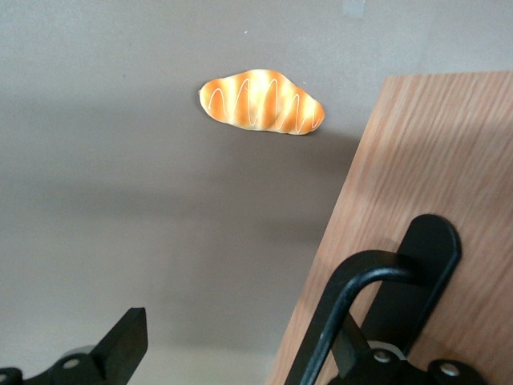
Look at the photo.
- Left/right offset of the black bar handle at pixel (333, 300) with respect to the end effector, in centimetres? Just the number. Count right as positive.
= +4
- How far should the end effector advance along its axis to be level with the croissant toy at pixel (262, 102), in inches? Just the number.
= 7
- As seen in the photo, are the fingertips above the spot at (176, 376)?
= yes
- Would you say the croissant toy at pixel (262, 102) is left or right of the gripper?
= right
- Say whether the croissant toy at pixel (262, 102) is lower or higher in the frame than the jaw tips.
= higher
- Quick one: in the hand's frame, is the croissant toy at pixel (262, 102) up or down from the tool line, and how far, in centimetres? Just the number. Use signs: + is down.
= -12
